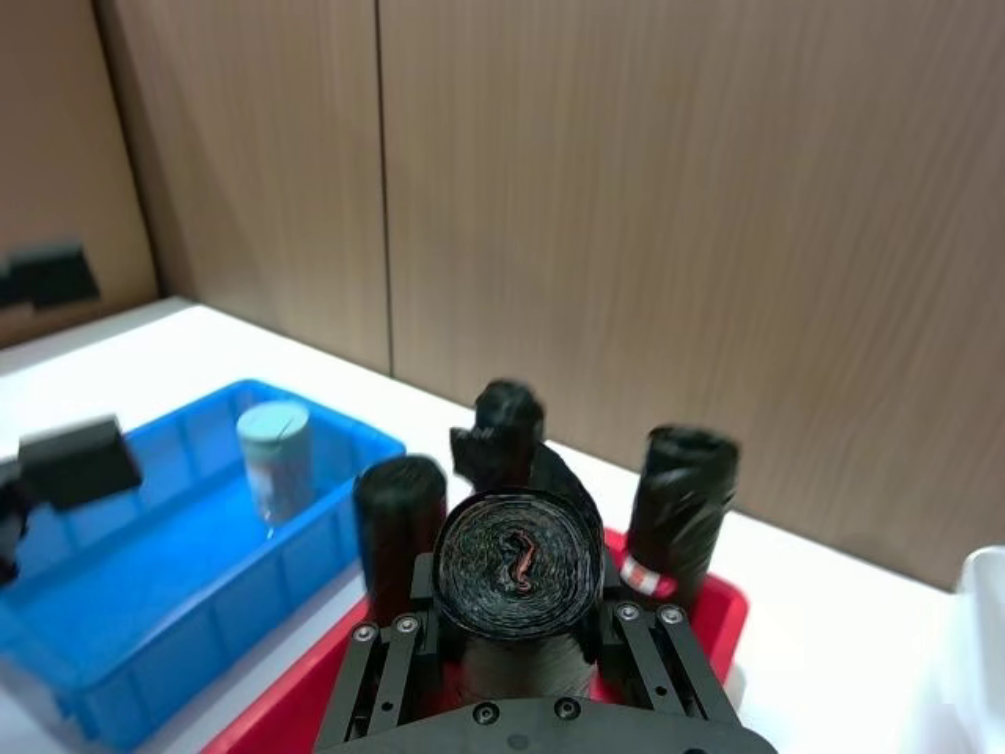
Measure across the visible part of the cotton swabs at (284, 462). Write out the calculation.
Real size ~ 4.3 cm
Opposite edges: (247, 466), (309, 460)
Size in pixels = sqrt((309 - 247)**2 + (466 - 460)**2) = 62 px
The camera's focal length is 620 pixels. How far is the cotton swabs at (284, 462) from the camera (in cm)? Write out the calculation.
Depth = focal length * real size / size in pixels = 620 * 4.3 / 62 = 43.0 cm
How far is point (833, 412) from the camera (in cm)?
43.9
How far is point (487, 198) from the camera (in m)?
0.520
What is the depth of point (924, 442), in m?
0.414
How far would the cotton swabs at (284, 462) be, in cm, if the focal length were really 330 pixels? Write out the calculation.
Depth = focal length * real size / size in pixels = 330 * 4.3 / 62 = 22.9 cm
